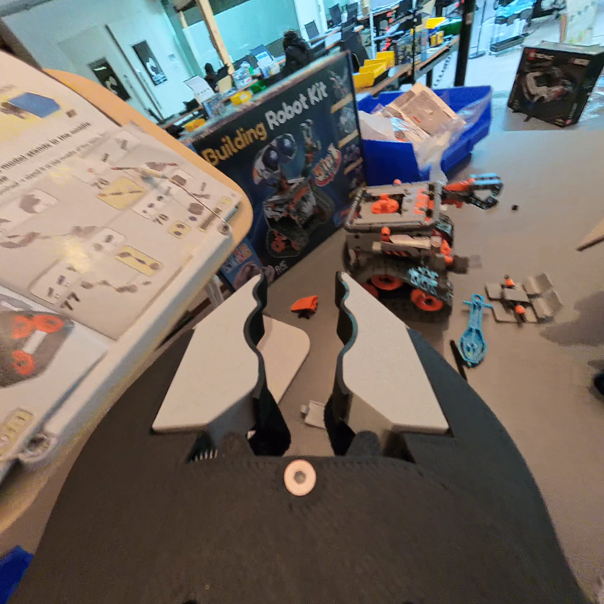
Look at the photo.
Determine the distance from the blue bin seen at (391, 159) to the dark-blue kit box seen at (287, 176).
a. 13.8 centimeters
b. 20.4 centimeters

b.

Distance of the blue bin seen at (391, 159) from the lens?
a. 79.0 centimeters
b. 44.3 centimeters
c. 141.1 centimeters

b.

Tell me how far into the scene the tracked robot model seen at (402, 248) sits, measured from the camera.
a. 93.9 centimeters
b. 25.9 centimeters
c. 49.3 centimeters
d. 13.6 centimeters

b.

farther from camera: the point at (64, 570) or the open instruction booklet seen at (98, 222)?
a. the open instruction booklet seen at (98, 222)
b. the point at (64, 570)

a.

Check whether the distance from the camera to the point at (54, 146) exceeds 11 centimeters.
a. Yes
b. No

a.

